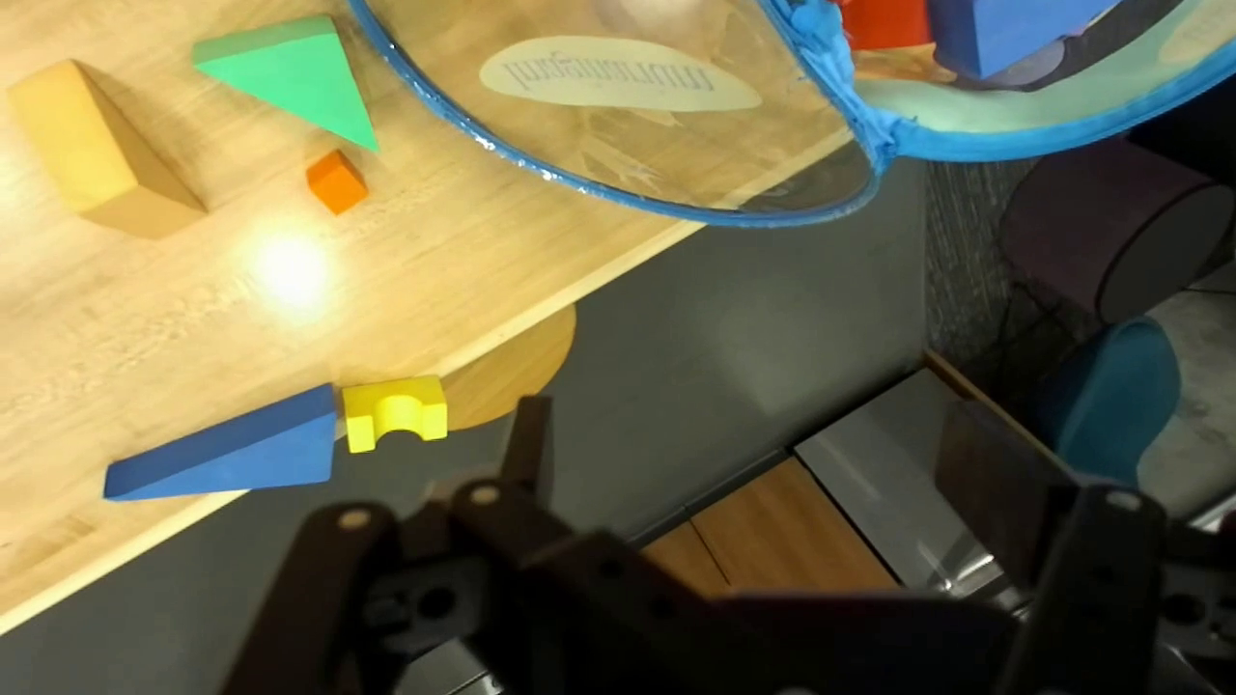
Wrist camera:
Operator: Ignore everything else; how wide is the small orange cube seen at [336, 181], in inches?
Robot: ~1 in
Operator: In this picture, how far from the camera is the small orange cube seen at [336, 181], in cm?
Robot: ~44 cm
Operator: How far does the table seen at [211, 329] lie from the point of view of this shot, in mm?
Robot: ~483 mm
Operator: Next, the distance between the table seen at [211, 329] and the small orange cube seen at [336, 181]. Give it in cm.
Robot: ~14 cm
